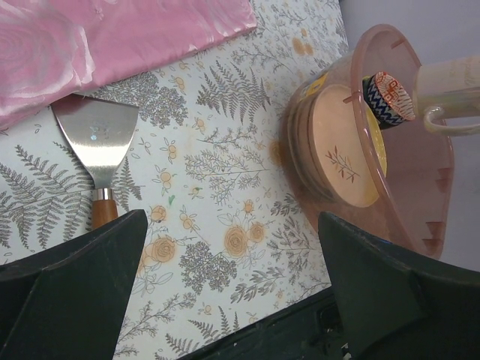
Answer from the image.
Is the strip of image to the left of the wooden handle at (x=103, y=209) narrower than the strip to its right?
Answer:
yes
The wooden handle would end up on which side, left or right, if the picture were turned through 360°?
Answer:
left
